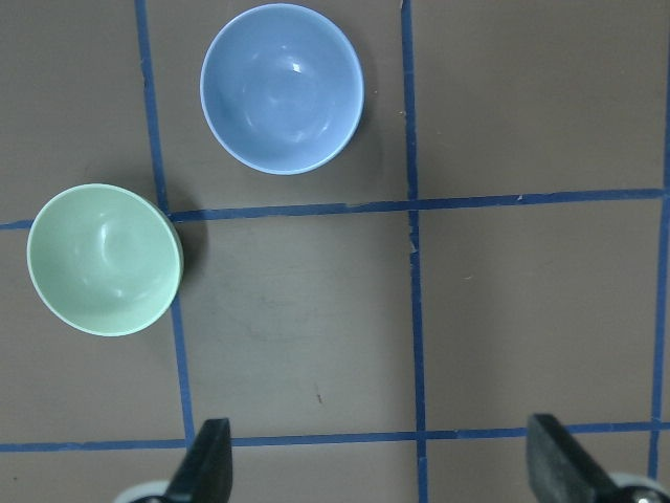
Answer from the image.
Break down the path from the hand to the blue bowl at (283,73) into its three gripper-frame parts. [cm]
left: 6.4, up: 18.7 and forward: 30.1
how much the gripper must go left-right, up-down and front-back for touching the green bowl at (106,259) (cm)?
left: 23.8, up: 1.7 and forward: 31.1
